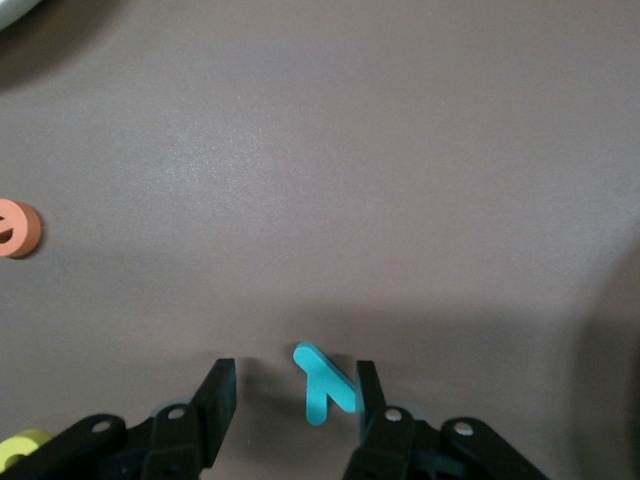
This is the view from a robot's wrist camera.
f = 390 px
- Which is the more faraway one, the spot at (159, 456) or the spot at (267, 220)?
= spot at (267, 220)
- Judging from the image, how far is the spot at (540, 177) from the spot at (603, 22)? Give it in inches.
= 2.8
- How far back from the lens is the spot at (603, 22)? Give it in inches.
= 6.4
